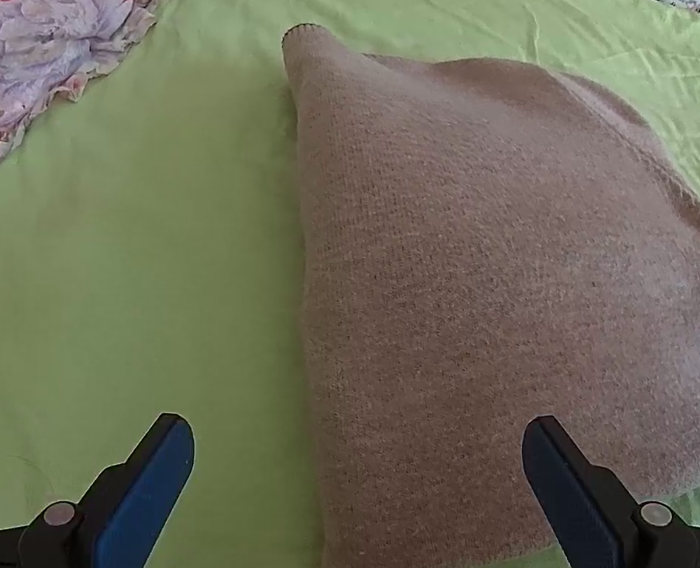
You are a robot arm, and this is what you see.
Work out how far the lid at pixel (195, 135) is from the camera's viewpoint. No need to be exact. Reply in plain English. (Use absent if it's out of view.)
absent
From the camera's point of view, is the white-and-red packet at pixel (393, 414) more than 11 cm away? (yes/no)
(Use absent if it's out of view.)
absent
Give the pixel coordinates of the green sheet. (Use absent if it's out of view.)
(70, 285)
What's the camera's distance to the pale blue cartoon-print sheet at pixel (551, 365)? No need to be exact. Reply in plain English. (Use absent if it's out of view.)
absent
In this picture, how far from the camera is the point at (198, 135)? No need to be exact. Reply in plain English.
The range from the camera to the point at (198, 135) is 30 cm.
